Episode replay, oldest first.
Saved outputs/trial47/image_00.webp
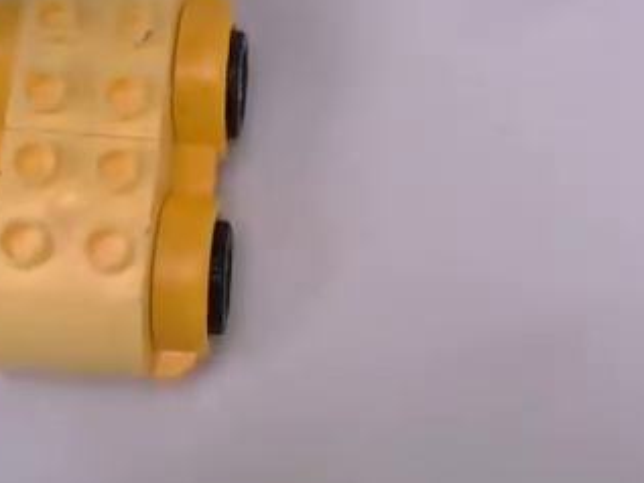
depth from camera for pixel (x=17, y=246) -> Approx. 159 millimetres.
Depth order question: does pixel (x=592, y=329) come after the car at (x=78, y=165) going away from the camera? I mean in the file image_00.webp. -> Yes.
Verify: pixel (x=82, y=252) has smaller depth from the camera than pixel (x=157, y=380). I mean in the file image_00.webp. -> Yes.
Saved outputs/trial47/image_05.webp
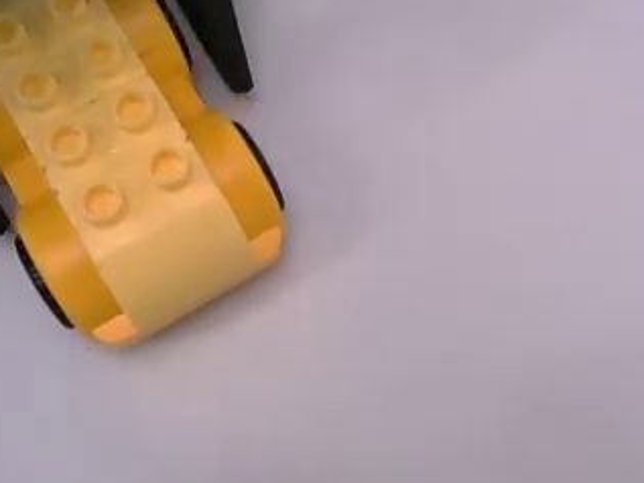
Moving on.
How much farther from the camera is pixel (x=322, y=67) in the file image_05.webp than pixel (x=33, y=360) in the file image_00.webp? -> 64 millimetres.
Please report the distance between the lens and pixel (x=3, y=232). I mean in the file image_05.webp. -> Approx. 206 millimetres.
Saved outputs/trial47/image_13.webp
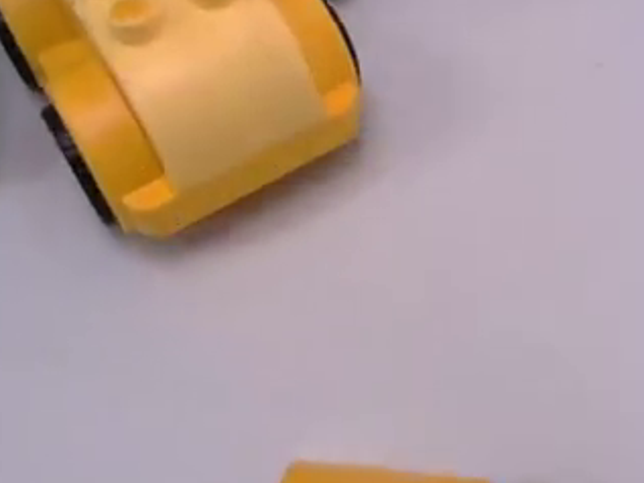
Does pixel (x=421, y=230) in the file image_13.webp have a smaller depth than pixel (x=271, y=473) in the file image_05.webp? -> Yes.
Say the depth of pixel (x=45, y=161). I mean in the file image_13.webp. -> Approx. 185 millimetres.
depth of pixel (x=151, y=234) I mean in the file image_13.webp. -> Approx. 157 millimetres.
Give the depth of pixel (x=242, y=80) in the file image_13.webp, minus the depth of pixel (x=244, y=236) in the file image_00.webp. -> -55 millimetres.
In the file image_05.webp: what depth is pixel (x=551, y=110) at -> Approx. 230 millimetres.
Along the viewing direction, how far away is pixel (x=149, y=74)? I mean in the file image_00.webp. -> Approx. 168 millimetres.
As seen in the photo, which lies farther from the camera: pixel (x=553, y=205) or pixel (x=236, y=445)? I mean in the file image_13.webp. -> Pixel (x=553, y=205).
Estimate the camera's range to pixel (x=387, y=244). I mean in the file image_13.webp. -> Approx. 164 millimetres.
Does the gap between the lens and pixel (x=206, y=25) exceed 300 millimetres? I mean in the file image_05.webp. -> No.
